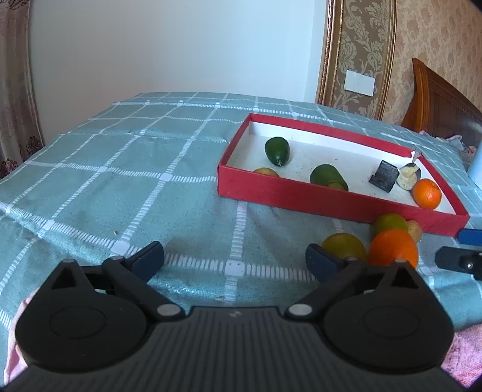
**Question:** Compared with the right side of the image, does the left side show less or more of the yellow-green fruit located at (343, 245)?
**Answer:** less

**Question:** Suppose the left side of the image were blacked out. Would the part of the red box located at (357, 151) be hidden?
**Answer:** no

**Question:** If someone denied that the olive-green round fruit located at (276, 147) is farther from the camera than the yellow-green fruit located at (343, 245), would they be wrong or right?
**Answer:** wrong

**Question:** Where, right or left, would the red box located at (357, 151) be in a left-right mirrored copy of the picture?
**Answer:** left

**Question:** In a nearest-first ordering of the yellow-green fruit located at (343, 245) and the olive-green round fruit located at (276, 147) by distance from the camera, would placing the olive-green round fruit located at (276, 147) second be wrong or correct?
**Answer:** correct

